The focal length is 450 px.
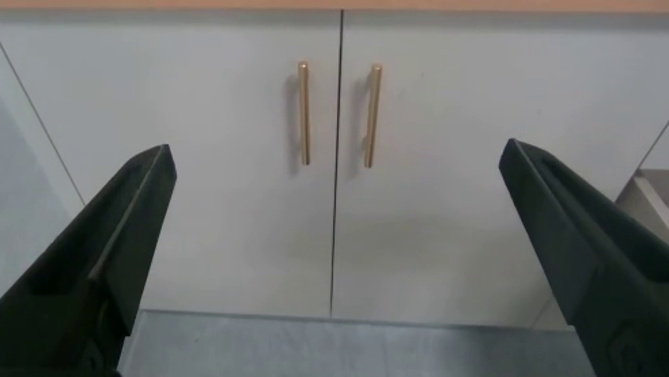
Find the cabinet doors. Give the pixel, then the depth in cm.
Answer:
(214, 159), 59.4 cm

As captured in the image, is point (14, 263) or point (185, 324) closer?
point (14, 263)

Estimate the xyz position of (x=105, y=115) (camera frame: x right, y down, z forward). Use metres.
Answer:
(-0.294, -0.093, 0.542)

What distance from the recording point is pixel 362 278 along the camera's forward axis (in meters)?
0.796

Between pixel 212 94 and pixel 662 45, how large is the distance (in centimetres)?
49.8

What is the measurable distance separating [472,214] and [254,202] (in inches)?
12.77

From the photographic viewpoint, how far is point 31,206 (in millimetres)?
595

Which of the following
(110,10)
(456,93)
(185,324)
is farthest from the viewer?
(185,324)

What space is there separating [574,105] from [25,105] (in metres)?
0.680

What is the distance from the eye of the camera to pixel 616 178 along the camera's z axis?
61.8 cm

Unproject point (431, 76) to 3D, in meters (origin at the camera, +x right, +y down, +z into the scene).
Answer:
(0.109, -0.126, 0.506)

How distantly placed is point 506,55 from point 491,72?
0.080ft

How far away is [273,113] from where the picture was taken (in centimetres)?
54.0

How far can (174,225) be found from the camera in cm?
69.0

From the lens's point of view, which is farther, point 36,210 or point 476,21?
point 36,210

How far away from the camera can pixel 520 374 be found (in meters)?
0.939

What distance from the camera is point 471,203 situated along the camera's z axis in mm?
655

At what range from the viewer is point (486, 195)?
2.110ft
